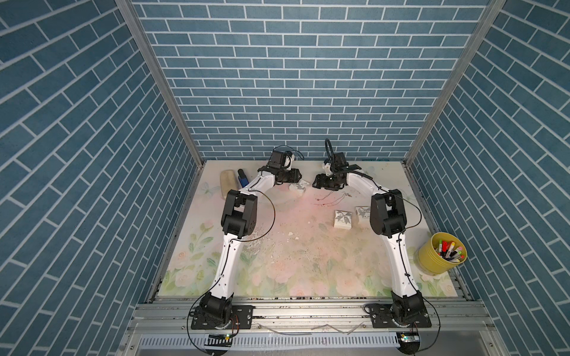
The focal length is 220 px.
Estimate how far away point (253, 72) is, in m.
0.892
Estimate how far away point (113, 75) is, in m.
0.679
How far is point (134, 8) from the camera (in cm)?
72.3
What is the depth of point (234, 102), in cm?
99.2
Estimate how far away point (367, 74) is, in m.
0.899
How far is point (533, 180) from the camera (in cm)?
61.5
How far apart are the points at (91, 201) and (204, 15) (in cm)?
68.4
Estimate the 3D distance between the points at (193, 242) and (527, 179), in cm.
117.5
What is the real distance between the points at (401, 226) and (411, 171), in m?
0.722
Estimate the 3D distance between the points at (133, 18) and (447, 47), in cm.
111.6
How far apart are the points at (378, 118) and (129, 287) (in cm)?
121.6
